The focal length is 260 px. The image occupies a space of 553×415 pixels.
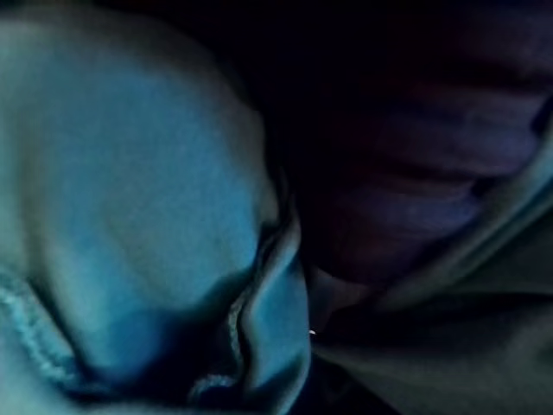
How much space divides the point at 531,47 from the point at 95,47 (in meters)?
0.100

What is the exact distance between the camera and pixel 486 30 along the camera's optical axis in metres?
0.041

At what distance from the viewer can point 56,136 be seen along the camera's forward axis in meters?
0.065

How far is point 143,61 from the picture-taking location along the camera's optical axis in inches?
2.44

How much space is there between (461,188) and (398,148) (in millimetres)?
18

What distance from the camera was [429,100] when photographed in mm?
52

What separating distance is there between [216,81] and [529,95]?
0.066m

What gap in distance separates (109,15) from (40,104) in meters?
0.026

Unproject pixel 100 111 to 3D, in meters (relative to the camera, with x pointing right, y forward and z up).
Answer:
(-0.049, 0.070, 0.028)

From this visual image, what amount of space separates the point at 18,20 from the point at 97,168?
3.2 centimetres

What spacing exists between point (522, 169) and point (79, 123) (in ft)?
0.367

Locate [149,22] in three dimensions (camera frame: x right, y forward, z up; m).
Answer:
(-0.025, 0.049, 0.036)

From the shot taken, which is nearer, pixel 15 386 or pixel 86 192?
pixel 15 386

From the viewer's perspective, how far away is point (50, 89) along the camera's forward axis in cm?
6.2

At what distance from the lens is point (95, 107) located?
7.0 centimetres

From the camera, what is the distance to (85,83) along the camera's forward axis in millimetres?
70

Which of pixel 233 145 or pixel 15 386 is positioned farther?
pixel 233 145

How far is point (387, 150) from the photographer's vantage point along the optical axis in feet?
0.185

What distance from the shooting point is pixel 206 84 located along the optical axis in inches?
2.47

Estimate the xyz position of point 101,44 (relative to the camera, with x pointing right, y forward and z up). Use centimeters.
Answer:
(-5.0, 7.2, 4.7)
